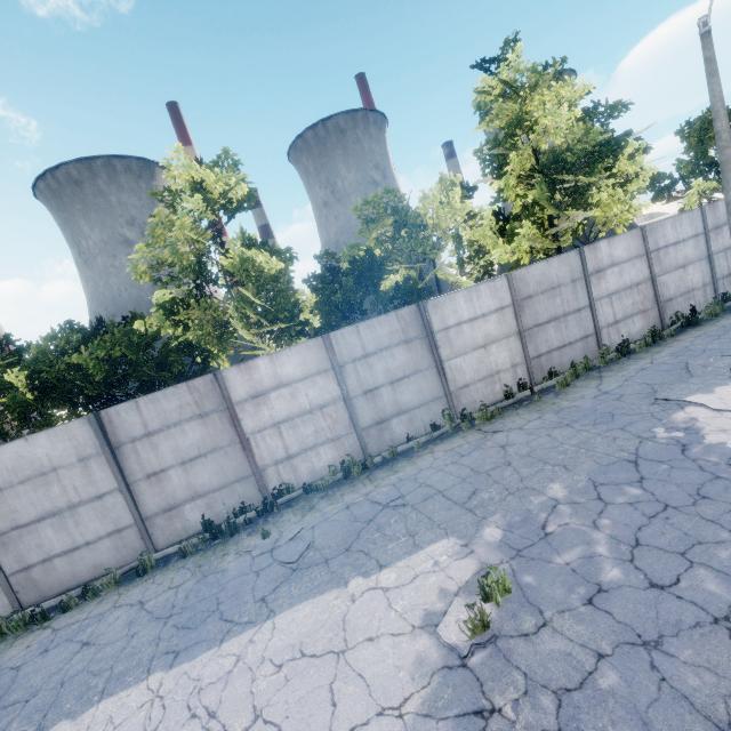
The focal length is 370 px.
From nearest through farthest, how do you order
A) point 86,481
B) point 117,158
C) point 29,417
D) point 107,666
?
point 107,666, point 86,481, point 29,417, point 117,158

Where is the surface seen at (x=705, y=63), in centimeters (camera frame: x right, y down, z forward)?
(1019, -906, 1096)

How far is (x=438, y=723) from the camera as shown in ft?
11.7

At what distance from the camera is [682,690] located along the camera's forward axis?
3.20 m

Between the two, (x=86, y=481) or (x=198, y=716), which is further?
(x=86, y=481)

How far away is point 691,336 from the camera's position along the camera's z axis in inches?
456

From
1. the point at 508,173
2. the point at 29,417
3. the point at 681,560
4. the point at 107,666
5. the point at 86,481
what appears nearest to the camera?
the point at 681,560

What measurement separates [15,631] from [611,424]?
13235mm

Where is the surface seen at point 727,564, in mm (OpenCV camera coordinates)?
(4099, 2260, 4145)

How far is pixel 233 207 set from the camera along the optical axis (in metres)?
11.6

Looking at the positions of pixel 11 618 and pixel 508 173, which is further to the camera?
pixel 508 173

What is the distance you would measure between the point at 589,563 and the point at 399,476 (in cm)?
456

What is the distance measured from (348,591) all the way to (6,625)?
7784 mm

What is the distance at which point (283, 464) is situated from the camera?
9.77m

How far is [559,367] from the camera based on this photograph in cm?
1193

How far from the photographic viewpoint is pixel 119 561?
881 centimetres

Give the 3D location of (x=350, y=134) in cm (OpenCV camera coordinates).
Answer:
(-324, -4853, 7669)

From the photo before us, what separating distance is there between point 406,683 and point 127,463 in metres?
7.95

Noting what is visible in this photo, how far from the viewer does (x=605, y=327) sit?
40.6 ft

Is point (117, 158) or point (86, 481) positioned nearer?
point (86, 481)

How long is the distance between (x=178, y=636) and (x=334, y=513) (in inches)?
133

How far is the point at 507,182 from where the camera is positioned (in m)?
13.8

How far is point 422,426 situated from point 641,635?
718cm
